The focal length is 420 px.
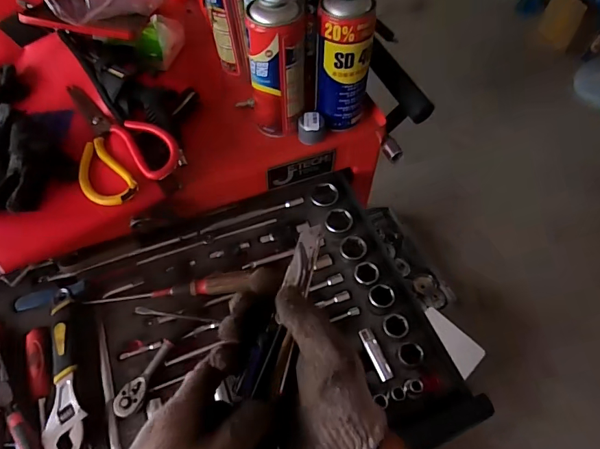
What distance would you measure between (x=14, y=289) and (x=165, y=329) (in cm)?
21.4

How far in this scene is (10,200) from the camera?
1.442 ft

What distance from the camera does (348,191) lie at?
0.619 meters

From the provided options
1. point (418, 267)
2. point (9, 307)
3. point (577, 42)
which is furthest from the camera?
point (577, 42)

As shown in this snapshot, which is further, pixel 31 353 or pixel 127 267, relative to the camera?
pixel 127 267

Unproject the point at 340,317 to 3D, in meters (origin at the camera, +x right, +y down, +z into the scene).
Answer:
(0.050, 0.115, 0.519)

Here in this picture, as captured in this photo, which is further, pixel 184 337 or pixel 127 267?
pixel 127 267

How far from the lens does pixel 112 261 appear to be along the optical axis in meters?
0.573

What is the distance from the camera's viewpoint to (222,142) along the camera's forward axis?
55.8 centimetres

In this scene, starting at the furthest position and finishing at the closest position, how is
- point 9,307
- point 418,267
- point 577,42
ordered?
point 577,42
point 418,267
point 9,307

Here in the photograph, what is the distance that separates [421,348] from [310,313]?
0.731ft

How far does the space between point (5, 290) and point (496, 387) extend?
147.7 centimetres

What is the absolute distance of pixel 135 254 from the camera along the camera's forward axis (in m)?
0.570

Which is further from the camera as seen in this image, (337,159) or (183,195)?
(337,159)

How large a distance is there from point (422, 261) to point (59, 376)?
1359 millimetres

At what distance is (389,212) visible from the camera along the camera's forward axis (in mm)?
1751

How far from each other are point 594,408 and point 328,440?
1891mm

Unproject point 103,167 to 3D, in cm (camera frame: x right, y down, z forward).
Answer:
(-23.1, -6.8, 48.9)

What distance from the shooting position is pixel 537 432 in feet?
4.531

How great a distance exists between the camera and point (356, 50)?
470 millimetres

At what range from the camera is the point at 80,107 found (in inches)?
21.03

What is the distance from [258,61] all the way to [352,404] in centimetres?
36.8

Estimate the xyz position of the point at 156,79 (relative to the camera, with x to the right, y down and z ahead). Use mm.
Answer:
(-201, -204, 583)
